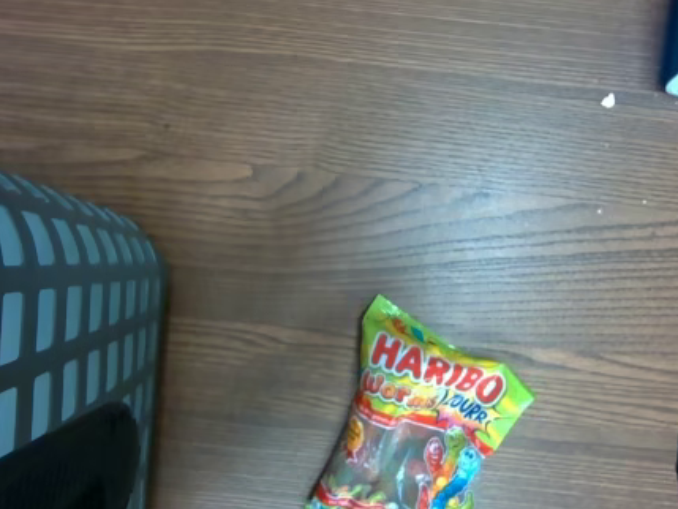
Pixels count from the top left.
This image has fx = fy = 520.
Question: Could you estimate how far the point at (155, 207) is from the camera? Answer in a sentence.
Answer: Relative to the camera, the point at (155, 207) sits at a depth of 422 mm.

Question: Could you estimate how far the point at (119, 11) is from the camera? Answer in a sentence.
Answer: Relative to the camera, the point at (119, 11) sits at a depth of 423 mm.

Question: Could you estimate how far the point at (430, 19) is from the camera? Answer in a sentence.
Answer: Relative to the camera, the point at (430, 19) sits at a depth of 401 mm.

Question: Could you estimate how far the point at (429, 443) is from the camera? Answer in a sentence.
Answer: Relative to the camera, the point at (429, 443) sits at a depth of 376 mm.

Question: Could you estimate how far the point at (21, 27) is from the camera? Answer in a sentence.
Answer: Relative to the camera, the point at (21, 27) sits at a depth of 430 mm.

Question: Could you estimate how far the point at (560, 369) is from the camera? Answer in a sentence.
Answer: Relative to the camera, the point at (560, 369) sits at a depth of 394 mm.

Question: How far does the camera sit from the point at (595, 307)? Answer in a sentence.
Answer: As far as I can tell, the point at (595, 307) is 391 mm from the camera.

